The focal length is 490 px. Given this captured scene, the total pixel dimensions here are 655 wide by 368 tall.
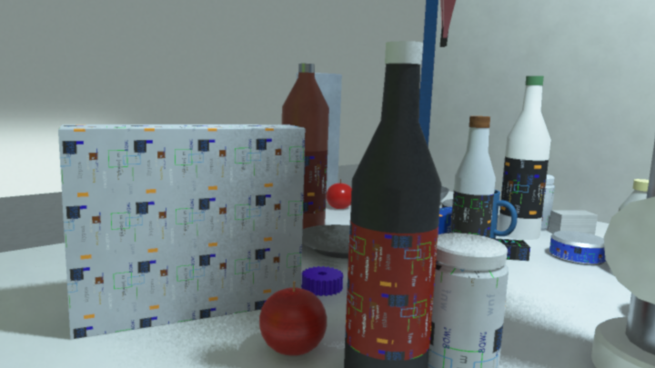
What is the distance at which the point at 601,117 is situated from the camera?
1.060m

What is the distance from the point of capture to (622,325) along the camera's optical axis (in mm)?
507

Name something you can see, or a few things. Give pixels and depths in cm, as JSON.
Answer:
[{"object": "gear", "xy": [322, 281], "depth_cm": 62.9}, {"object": "jar", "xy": [468, 309], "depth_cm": 43.0}, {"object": "bottle", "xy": [526, 165], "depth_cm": 90.2}, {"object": "can", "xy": [578, 247], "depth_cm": 79.1}]

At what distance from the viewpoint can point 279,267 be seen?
0.586m

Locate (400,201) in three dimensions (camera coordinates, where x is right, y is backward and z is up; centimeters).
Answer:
(5.7, -38.7, -1.4)

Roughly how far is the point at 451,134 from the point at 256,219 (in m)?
0.911

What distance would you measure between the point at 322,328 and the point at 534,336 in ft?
0.808

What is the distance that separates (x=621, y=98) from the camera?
3.374 ft

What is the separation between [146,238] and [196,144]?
11.3 centimetres

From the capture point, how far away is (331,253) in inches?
29.98

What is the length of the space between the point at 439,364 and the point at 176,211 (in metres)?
0.306

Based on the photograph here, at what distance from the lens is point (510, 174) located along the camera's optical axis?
0.922 m

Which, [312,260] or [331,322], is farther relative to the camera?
[312,260]

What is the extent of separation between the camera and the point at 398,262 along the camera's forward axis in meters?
0.396

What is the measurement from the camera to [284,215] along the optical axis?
57.6cm

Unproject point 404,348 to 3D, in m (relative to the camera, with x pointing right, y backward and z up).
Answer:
(0.064, -0.411, -0.137)

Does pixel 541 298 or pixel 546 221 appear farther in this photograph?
pixel 546 221

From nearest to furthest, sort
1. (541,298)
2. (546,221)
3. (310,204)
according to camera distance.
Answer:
(541,298) → (310,204) → (546,221)
